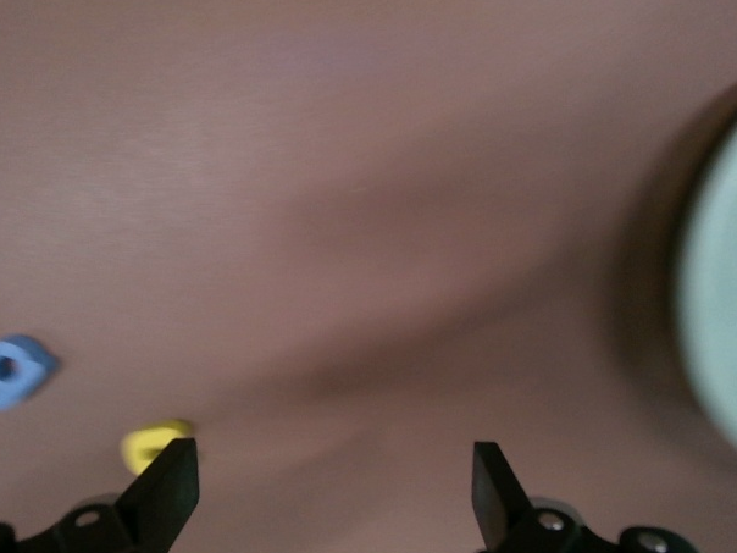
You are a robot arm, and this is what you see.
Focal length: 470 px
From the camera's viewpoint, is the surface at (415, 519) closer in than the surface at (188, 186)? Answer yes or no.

no

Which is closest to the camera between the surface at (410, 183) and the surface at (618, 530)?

the surface at (410, 183)

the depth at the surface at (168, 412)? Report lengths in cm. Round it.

approx. 21 cm

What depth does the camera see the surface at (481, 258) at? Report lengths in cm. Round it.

approx. 20 cm

